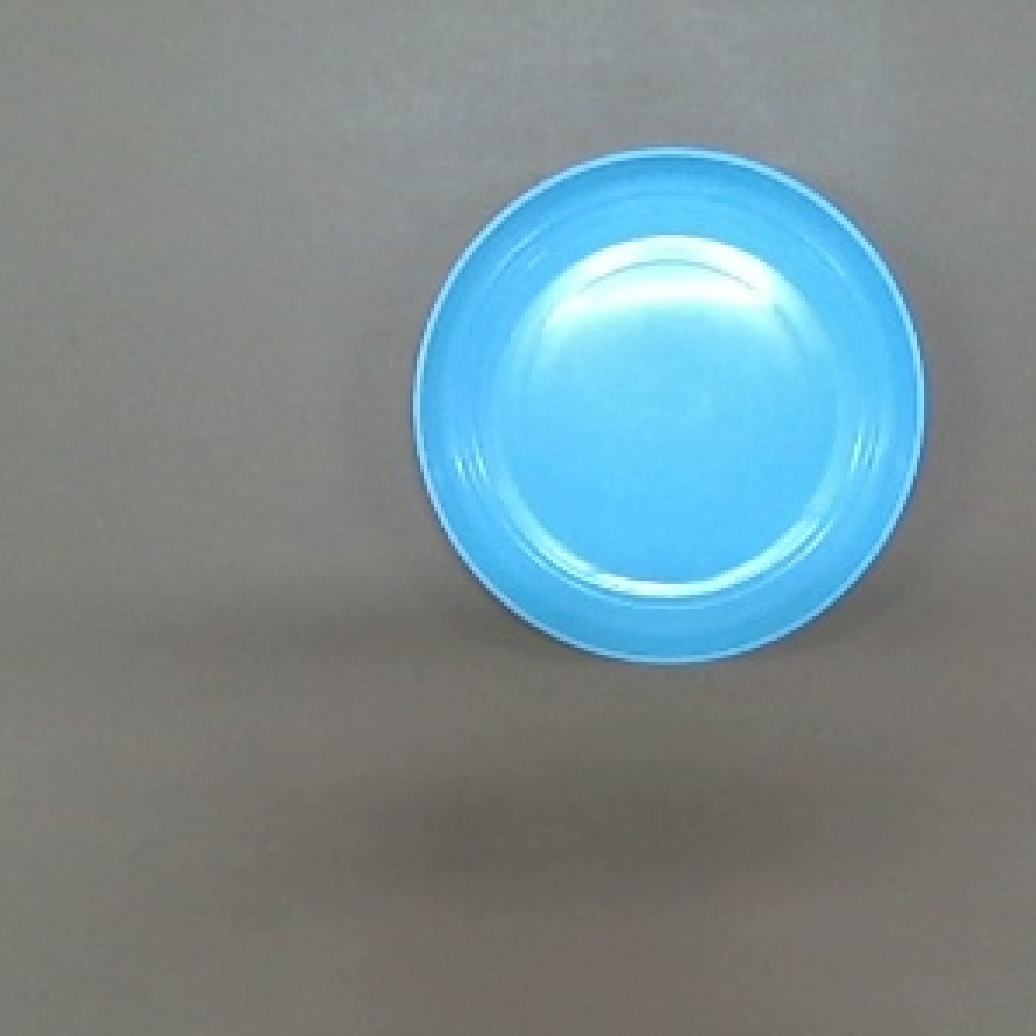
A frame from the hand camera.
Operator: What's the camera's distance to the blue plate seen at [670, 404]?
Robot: 53.9 cm
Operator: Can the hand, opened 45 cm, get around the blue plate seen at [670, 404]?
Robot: yes
